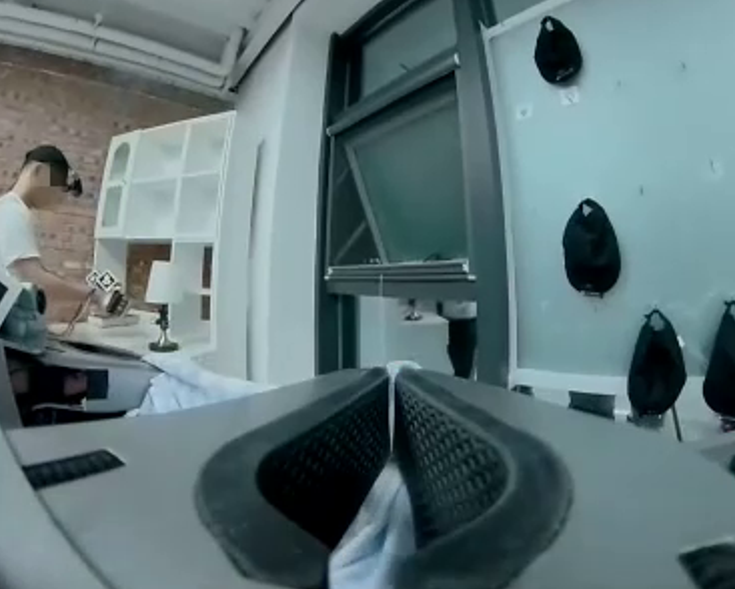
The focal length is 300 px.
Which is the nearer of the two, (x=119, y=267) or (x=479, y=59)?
(x=479, y=59)

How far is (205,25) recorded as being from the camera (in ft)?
5.041

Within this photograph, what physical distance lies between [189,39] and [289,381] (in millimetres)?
2544

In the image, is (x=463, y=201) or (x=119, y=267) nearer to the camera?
(x=463, y=201)

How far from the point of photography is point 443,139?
109.4 cm

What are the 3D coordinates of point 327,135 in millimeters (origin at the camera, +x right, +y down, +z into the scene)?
(-227, -835, 1460)

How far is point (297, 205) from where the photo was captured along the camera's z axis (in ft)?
4.705

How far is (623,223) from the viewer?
2.008 feet

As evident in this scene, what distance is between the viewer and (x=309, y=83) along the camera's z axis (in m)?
1.396

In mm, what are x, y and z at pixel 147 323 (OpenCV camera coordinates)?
(-1283, 226, 1633)

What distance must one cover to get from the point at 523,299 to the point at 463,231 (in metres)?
0.387

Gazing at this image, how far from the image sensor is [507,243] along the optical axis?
839 mm

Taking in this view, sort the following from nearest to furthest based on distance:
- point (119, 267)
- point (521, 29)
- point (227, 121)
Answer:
point (521, 29) < point (227, 121) < point (119, 267)

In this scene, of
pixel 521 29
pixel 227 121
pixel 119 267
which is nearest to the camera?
pixel 521 29

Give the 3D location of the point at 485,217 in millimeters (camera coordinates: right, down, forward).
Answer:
(346, -216, 824)

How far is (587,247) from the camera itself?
64.4 cm

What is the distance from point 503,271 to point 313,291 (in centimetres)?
96.2

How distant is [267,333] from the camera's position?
139.1 cm

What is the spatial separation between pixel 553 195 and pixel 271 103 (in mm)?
1538

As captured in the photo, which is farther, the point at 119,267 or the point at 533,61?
the point at 119,267

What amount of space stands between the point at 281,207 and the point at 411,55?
3.377 feet

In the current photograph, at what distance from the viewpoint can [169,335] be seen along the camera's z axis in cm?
137.6

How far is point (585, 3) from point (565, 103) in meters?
0.377
